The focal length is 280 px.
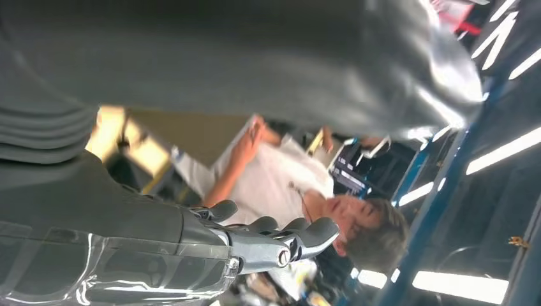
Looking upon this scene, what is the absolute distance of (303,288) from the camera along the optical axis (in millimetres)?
1959

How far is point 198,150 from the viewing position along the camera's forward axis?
35.8 cm

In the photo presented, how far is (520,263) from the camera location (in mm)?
1895

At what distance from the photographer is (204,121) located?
1.238ft

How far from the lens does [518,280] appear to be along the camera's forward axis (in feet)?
6.096
